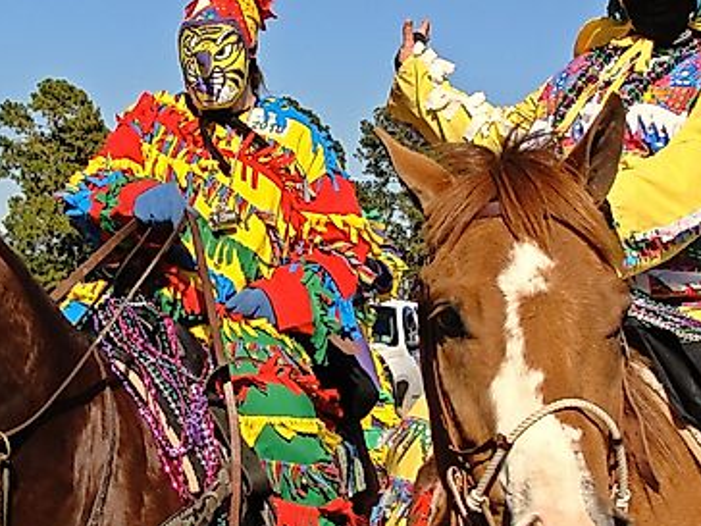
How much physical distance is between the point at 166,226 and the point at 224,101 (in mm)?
686

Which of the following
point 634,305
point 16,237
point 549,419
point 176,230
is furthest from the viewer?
point 16,237

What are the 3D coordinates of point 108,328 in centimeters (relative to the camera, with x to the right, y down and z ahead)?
(-80, 22, 456)

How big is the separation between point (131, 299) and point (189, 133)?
790 mm

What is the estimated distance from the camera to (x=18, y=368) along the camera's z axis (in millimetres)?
3983

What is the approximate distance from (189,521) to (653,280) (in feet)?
5.24

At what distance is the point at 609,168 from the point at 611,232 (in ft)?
0.52

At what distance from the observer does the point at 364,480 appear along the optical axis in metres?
5.50

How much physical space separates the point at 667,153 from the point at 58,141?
23.3 meters

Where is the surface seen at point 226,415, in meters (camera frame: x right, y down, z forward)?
(-0.44, 0.54, 4.88)

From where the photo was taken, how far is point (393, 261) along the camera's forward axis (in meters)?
5.70

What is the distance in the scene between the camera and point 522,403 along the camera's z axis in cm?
251

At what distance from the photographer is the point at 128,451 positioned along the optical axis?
14.1 feet

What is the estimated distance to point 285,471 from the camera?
16.4ft

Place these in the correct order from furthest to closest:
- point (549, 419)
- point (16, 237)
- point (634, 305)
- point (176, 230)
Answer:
point (16, 237), point (176, 230), point (634, 305), point (549, 419)

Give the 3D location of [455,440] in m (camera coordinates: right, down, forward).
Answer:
(0.20, 0.34, 2.67)

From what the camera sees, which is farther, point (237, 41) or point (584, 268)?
point (237, 41)

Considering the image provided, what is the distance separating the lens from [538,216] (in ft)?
8.95

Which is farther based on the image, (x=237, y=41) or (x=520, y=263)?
(x=237, y=41)

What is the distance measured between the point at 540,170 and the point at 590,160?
136 mm

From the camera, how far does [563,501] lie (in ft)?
7.78

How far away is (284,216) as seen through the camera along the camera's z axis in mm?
5476

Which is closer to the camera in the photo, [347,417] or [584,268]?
[584,268]
